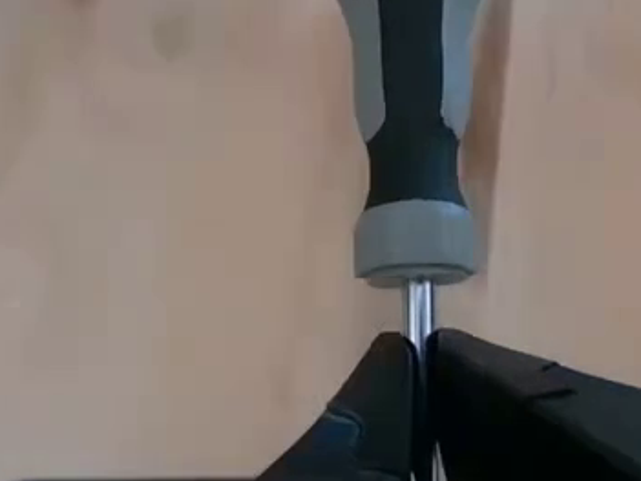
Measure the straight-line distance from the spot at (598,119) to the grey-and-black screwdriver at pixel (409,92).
They're about 8.8 centimeters apart.
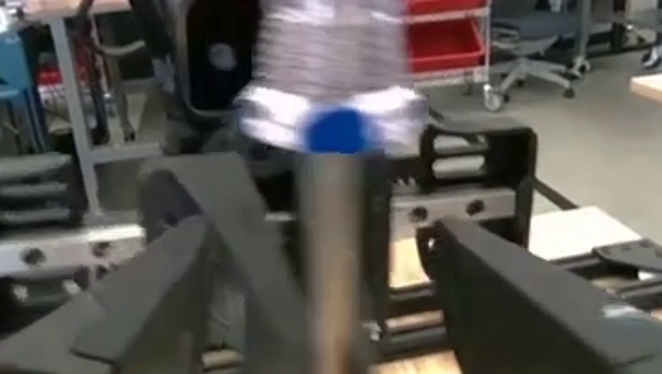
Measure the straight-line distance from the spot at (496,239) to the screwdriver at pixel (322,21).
They're about 4.5 centimeters apart.
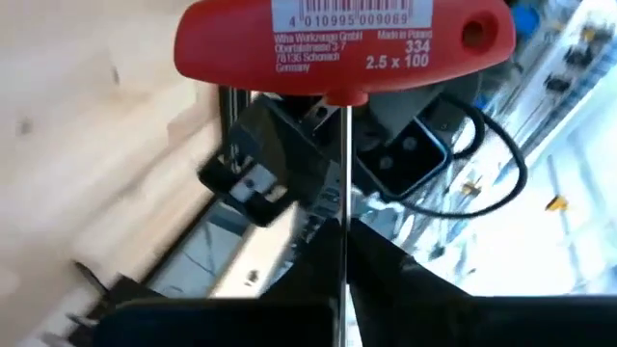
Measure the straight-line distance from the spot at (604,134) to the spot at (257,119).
They're about 438.8 centimeters apart.
